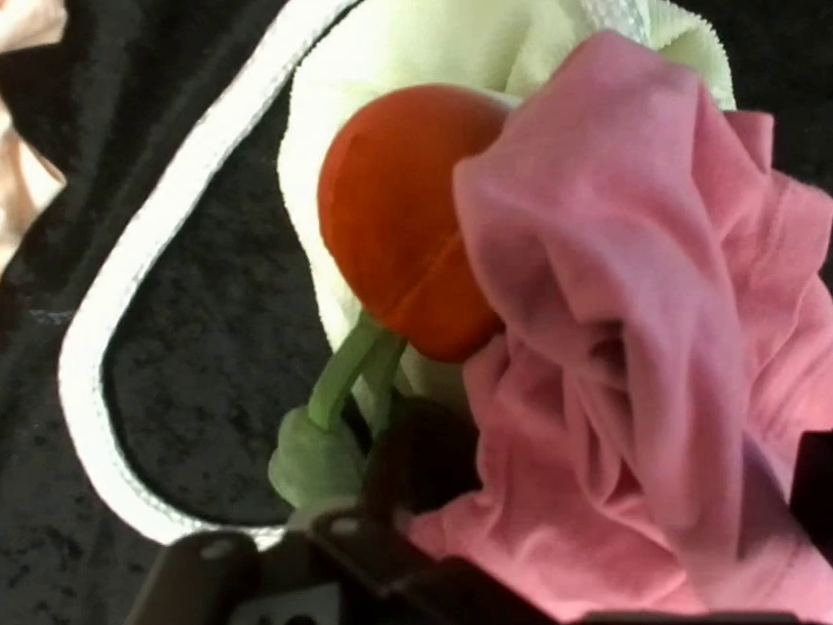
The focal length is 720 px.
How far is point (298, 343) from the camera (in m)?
0.268
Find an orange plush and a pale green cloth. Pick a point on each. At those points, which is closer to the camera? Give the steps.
Orange plush: pixel (430, 125), depth ≈ 18.0 cm
Pale green cloth: pixel (487, 45), depth ≈ 21.6 cm
Compare the depths: 18.0 < 21.6
Answer: orange plush
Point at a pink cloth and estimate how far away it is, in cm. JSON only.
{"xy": [659, 373], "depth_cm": 13.7}
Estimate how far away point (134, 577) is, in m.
0.287
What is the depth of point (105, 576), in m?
0.286
